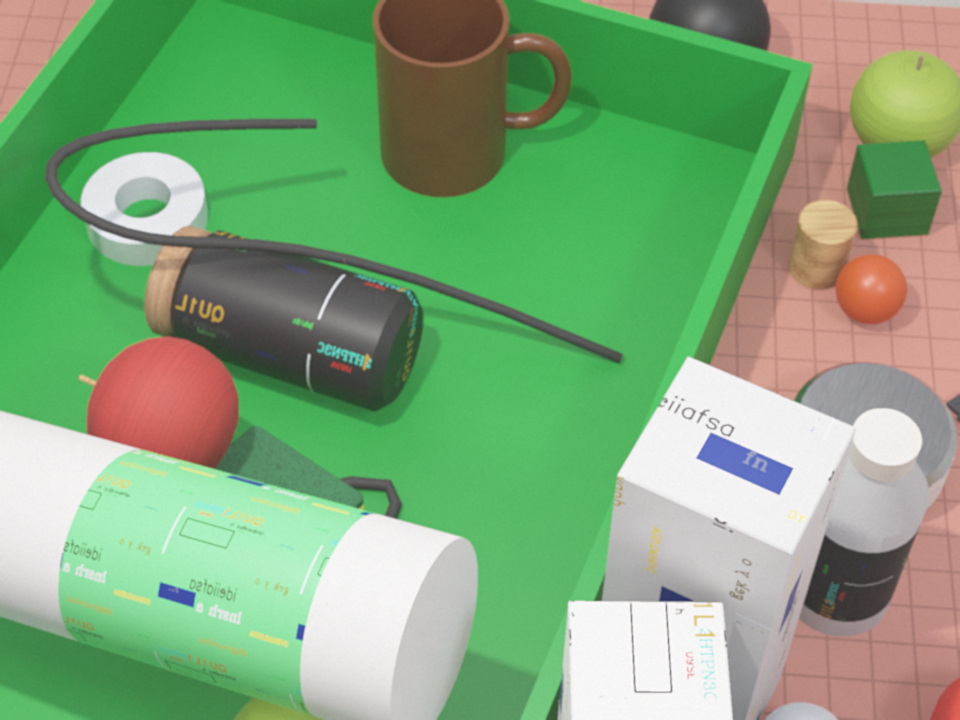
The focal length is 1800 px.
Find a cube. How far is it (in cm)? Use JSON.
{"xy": [893, 189], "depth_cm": 100.6}
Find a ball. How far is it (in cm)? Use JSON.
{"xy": [871, 289], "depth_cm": 97.0}
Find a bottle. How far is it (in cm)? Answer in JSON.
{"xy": [868, 527], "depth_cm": 80.6}
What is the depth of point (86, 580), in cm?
75.1
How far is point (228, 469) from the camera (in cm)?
89.3
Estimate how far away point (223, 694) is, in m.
0.859
